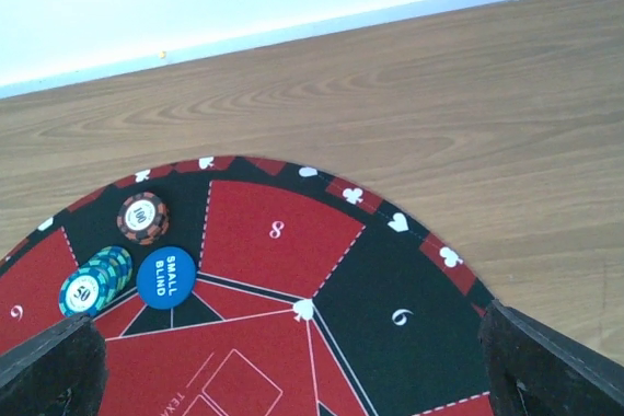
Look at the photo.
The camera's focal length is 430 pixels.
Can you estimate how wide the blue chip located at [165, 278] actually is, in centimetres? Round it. 5
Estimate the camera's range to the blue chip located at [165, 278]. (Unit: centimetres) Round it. 33
